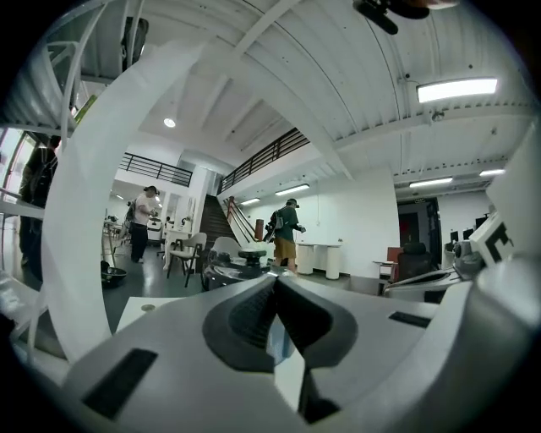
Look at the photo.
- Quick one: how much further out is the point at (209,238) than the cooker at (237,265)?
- Roughly 2.97 m.
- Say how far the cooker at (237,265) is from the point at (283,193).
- Roughly 3.59 m.
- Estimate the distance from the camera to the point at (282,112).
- Roughly 1.39 m.
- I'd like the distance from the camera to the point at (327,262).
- Roughly 2.61 m.
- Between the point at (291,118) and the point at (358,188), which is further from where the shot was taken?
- The point at (358,188).
